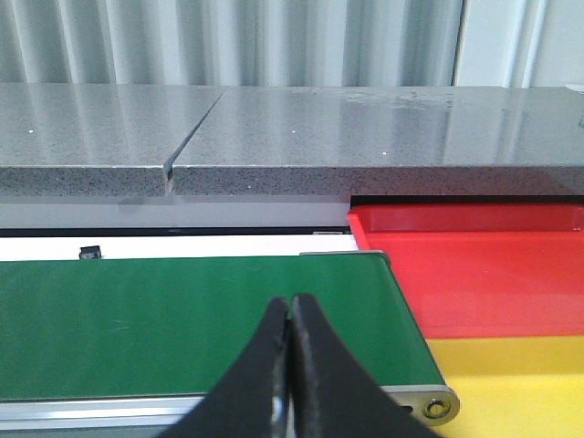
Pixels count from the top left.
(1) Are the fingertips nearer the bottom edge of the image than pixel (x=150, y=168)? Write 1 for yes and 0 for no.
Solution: 1
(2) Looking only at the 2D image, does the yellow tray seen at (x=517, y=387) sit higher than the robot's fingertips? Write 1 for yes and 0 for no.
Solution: 0
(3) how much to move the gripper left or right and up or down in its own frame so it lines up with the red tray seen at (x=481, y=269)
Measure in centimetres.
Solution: Right 20.3 centimetres, down 16.4 centimetres
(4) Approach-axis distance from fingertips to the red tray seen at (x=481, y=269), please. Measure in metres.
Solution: 0.341 metres
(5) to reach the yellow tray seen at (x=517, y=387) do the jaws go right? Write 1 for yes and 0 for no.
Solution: 1
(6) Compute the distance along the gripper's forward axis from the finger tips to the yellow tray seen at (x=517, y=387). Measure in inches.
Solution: 6.9 inches
